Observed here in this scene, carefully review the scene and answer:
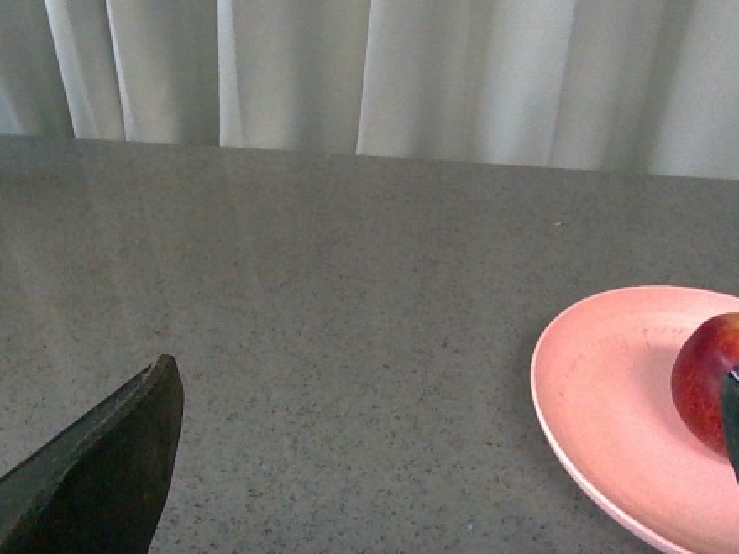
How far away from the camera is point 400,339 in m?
0.476

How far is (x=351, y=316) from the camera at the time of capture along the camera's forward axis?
499mm

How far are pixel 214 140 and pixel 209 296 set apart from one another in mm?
304

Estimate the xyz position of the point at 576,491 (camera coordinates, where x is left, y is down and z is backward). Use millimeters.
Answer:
(-114, 117, -369)

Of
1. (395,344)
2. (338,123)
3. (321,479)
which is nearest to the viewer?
(321,479)

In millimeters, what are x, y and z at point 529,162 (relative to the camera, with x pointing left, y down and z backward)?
(-171, -123, -707)

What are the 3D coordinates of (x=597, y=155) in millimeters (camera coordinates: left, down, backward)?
(-242, -129, -700)

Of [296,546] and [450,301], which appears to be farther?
[450,301]

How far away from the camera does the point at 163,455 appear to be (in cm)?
9.6

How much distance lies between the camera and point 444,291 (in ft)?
1.722

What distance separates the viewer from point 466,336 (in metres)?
0.477

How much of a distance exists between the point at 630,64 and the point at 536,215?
7.17 inches

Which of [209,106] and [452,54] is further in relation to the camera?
[209,106]

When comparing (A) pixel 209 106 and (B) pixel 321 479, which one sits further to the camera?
(A) pixel 209 106

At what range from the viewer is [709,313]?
47.2 centimetres

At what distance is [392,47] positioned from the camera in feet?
2.125

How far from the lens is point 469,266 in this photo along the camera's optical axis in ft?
1.819

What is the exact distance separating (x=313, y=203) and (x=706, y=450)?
401 mm

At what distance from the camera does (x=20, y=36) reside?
718 mm

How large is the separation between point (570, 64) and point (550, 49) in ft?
0.089

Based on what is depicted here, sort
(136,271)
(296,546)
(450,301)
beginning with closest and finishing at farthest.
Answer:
(296,546), (450,301), (136,271)

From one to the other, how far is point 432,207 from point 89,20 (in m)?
0.401

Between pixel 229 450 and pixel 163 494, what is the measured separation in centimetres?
31.0
